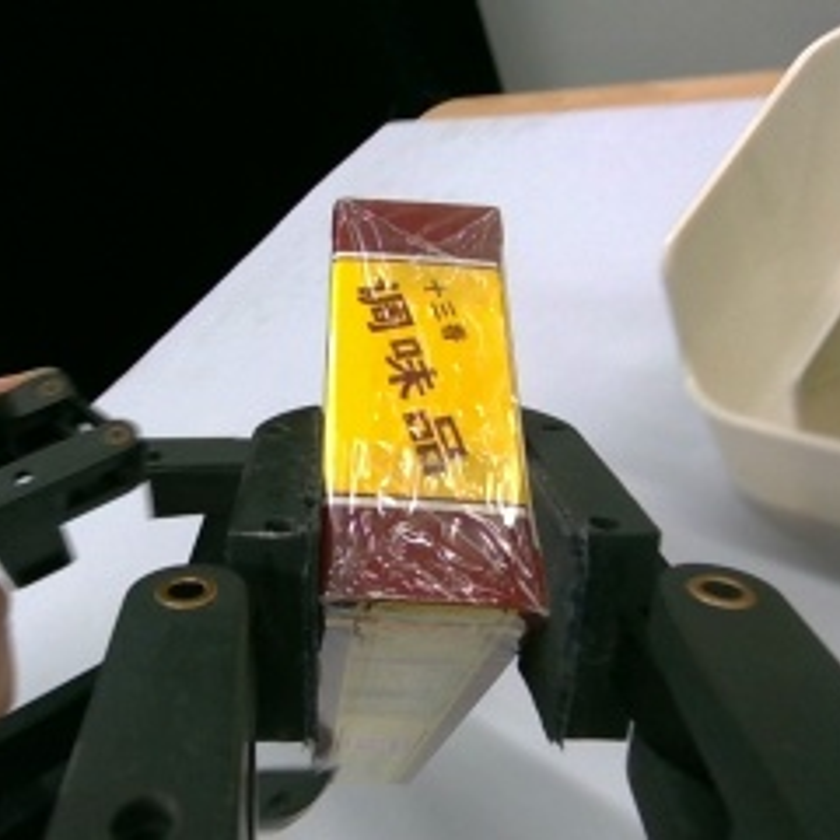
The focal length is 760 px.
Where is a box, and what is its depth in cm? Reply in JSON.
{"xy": [432, 565], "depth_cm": 7.9}
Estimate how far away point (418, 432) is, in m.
0.089
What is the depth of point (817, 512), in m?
0.223
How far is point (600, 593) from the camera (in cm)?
7.5
